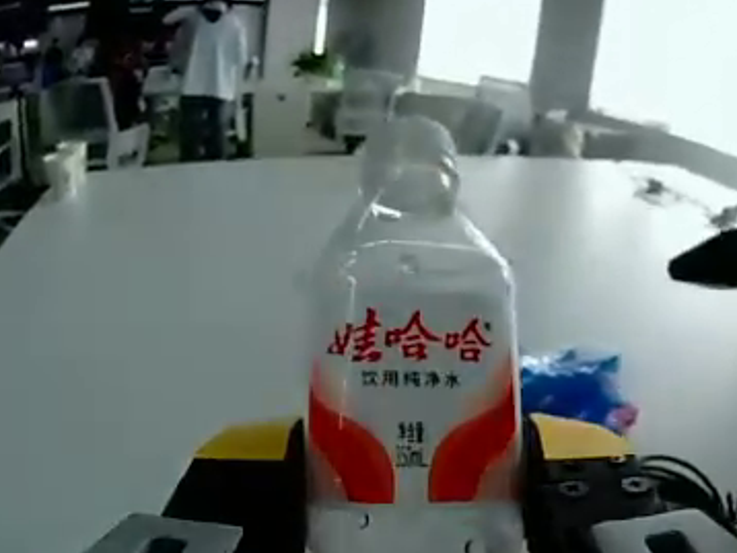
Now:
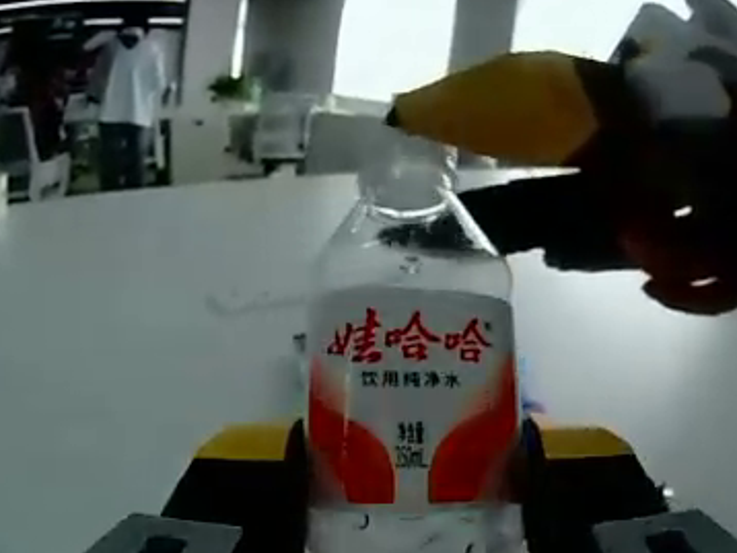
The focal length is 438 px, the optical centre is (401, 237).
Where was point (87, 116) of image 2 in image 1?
[168, 88]
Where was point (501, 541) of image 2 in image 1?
on the gripper
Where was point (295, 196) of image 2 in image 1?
hidden
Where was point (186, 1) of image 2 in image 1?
out of view
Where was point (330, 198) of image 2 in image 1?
hidden
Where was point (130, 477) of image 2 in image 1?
hidden
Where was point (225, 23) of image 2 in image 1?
[307, 0]
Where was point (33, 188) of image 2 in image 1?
[111, 156]
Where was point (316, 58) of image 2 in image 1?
[400, 37]
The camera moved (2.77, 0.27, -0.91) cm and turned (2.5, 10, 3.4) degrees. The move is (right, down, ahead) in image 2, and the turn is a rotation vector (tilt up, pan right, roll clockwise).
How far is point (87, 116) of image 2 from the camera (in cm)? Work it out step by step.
In image 1: (168, 88)
Lens distortion: too large to triangulate
Depth by eye ≈ 217.3 cm
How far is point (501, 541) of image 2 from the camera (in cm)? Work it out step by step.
In image 1: it moves with the camera, so can't triangulate
Depth by eye ≈ 7.9 cm
